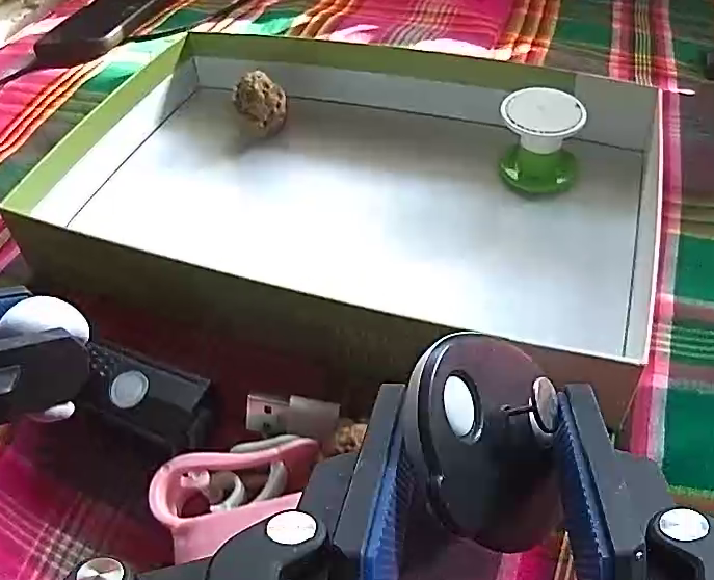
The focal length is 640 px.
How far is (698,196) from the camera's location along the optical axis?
244 mm

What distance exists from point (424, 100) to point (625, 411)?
178 millimetres

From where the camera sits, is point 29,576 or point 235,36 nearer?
point 29,576

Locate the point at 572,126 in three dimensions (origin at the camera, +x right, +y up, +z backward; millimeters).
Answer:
(81, 63, -230)

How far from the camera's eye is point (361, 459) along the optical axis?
0.10 m

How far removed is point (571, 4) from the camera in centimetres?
38.6

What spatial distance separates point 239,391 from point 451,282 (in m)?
0.08

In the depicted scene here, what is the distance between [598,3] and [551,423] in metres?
0.38

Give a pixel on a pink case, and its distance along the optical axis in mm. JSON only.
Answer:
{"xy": [218, 499], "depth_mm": 170}

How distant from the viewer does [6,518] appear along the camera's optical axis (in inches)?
7.15

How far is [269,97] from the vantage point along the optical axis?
0.919ft

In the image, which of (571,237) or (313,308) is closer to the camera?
(313,308)

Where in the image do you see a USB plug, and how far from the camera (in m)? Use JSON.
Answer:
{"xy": [286, 411], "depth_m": 0.180}

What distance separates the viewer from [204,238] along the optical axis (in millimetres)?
257

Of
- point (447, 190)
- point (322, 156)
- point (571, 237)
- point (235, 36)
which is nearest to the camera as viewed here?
point (571, 237)

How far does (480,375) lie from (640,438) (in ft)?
0.32

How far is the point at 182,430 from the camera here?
175 mm

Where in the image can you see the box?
(644,223)

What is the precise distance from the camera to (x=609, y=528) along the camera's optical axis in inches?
2.98

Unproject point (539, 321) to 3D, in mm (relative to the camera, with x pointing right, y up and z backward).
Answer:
(61, -11, -210)

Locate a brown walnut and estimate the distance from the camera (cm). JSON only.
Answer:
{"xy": [262, 104], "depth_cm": 27.8}

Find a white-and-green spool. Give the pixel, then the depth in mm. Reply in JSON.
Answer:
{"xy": [543, 140], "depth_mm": 238}
